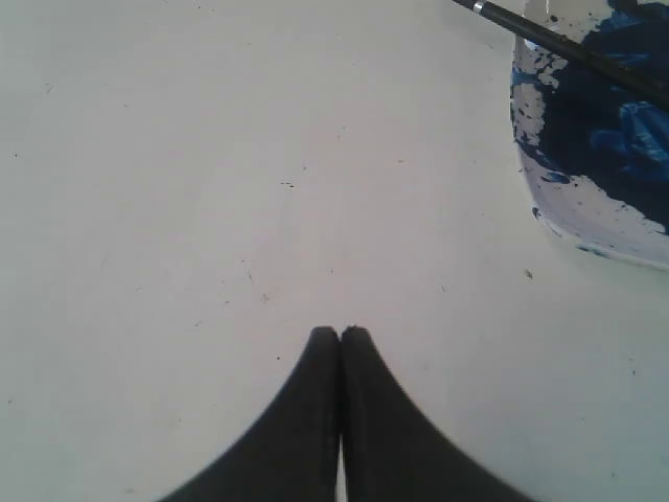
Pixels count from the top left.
Is the target, the brush handle located at [644, 86], left or right of where the fingers are?
right
What's the tool-frame vertical offset between the gripper's line and the brush handle located at [644, 86] (millimetres)?
up 44
Is the gripper going to be short of the brush handle located at [644, 86] even after moving 90 mm in the direction it points?
Yes
